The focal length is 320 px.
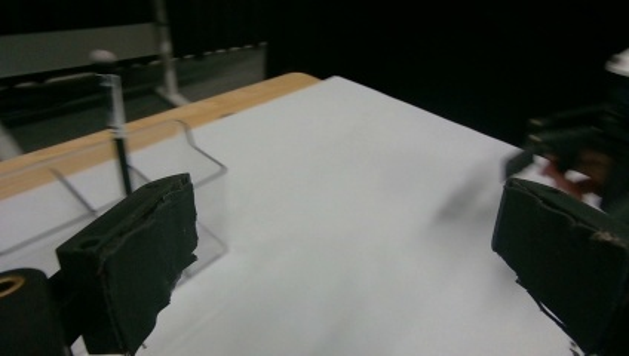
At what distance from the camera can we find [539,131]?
0.970 feet

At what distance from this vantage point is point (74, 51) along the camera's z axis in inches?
53.75

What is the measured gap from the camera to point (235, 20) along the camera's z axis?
2.362 meters

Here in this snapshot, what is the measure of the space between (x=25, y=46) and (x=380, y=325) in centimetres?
166.1

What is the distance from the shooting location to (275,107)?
1.649 feet

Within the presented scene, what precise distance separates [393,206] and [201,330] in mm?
223

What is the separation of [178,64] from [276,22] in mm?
1126

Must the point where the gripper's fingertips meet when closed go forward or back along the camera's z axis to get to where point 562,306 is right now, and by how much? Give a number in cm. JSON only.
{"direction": "back", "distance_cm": 4.4}

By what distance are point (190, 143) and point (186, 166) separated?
0.023 meters

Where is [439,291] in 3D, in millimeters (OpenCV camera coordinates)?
(107, 96, 273)

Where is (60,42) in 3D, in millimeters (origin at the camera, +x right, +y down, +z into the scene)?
(-1045, -560, 1312)

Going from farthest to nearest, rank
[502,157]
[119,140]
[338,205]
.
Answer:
[502,157], [338,205], [119,140]

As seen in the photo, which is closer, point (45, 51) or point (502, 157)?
point (502, 157)

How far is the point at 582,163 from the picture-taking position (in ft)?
1.009

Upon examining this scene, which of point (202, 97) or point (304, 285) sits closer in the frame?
point (304, 285)

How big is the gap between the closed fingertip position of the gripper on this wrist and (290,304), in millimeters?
163

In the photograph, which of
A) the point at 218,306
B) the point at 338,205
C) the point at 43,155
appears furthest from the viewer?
the point at 43,155

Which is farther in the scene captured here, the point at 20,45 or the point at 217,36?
the point at 217,36

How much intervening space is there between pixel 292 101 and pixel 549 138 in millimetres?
356

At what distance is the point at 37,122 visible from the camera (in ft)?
4.926

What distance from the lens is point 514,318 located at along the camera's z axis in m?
0.262

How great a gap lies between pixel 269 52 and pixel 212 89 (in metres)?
0.616

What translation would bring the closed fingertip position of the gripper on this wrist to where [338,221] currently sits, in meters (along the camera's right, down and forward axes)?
(0.015, 0.036, 0.211)

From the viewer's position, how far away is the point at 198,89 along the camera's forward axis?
6.412ft

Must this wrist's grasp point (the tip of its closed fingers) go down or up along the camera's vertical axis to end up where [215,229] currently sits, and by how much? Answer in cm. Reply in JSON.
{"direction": "down", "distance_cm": 3.2}

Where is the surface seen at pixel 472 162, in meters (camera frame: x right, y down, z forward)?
(0.219, -0.022, 0.445)

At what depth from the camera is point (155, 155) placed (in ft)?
0.794
